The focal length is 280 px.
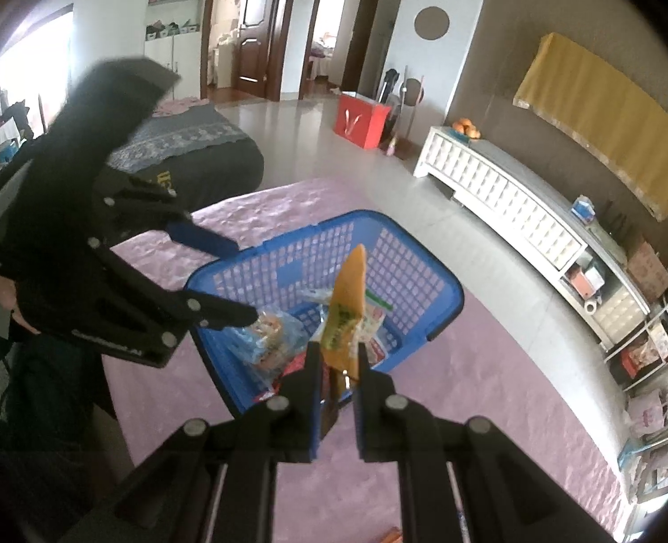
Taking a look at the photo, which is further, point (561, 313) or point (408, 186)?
point (408, 186)

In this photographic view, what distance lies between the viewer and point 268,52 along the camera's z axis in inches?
77.62

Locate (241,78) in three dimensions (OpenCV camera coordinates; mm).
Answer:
(-1078, -2247, 2458)

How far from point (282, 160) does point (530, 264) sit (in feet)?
5.170

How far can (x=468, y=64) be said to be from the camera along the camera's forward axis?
1.238 m

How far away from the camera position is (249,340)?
0.859ft

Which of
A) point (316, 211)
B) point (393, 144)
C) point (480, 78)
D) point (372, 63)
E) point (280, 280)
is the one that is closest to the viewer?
point (280, 280)

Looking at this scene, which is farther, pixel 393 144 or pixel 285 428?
pixel 393 144

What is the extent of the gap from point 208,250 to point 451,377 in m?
0.339

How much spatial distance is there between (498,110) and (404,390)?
5.797 ft

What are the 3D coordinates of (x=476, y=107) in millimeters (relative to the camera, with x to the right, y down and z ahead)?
(921, -1075, 1373)

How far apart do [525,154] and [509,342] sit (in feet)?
4.864

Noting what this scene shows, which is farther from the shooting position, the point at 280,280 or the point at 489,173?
the point at 489,173

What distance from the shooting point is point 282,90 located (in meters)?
2.267

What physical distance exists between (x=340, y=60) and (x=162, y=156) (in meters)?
3.093

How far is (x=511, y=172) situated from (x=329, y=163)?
1.051m

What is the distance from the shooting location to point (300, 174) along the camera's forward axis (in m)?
1.450

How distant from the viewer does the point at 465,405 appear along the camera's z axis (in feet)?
1.011

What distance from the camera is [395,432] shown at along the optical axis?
6.6cm

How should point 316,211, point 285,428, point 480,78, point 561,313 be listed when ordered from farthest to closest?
point 480,78 > point 561,313 > point 316,211 > point 285,428

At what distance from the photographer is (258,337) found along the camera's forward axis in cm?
26.4

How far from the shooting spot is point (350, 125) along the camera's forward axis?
174.5 centimetres

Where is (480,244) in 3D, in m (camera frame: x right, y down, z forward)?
(0.765, -0.145, 1.285)
